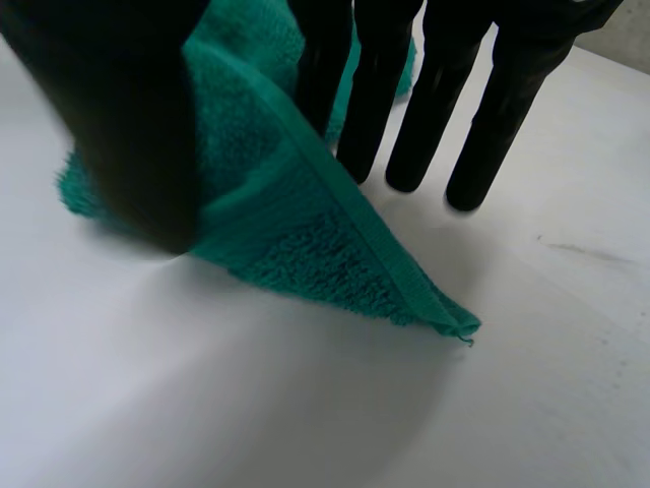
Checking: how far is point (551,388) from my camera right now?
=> 5.3 inches.
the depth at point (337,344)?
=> 5.5 inches.
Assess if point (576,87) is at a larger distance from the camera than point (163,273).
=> Yes.
